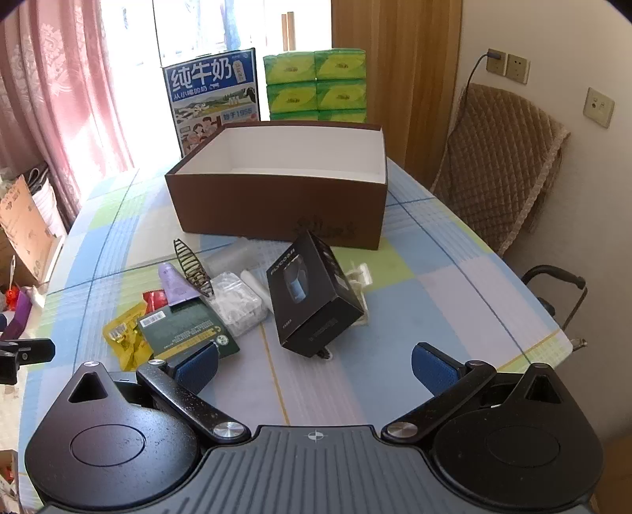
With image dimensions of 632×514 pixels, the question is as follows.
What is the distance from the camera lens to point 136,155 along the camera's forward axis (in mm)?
1318

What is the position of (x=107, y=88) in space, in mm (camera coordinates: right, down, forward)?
(-1046, -926, 989)

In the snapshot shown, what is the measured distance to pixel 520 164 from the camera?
2.163ft

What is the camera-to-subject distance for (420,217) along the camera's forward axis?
1.643 ft

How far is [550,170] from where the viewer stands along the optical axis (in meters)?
0.592

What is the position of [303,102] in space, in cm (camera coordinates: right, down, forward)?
(-2.9, -44.1, 67.5)

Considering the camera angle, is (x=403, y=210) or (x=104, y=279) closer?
(x=104, y=279)

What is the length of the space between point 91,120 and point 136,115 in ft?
0.886

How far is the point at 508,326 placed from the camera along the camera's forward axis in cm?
32.9

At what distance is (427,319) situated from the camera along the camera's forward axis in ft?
1.156

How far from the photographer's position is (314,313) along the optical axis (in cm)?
26.7

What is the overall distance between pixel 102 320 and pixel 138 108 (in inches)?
54.03

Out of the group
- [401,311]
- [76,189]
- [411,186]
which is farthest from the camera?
[76,189]

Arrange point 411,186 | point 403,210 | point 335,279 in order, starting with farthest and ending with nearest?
point 411,186
point 403,210
point 335,279

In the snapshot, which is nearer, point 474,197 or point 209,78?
point 209,78

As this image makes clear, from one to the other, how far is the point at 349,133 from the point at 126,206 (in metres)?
0.517

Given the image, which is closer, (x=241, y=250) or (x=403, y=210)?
(x=241, y=250)

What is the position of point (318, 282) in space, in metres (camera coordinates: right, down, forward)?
(0.004, 0.009, 0.284)

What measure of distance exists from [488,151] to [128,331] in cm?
101.5

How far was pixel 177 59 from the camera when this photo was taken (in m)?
1.327

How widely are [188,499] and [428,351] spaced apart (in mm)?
100

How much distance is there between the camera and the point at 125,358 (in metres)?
0.303

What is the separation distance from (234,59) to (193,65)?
9.9cm
